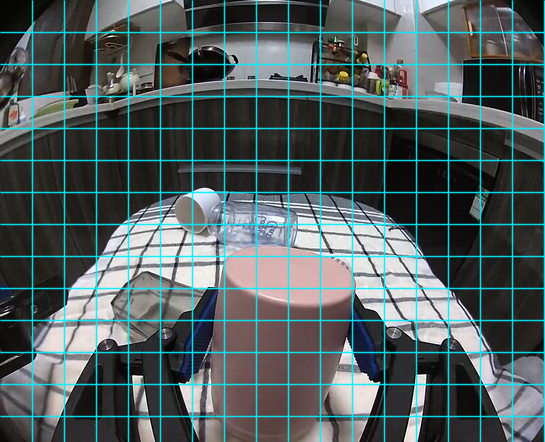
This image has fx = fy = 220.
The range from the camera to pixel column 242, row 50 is 113.7 cm.
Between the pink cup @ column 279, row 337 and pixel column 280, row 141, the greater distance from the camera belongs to pixel column 280, row 141.
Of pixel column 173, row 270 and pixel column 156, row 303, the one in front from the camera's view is pixel column 156, row 303.
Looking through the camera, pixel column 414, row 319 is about 20.1 cm away.
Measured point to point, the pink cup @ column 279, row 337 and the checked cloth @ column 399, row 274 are 28.8 cm apart.
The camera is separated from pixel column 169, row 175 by 98.6 cm.
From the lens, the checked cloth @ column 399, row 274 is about 27.9 cm away.
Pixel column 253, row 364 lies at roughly 6.7 cm from the camera.
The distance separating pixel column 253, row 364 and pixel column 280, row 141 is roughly 94.0 cm.
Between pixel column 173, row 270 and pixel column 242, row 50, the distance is 152.0 cm.
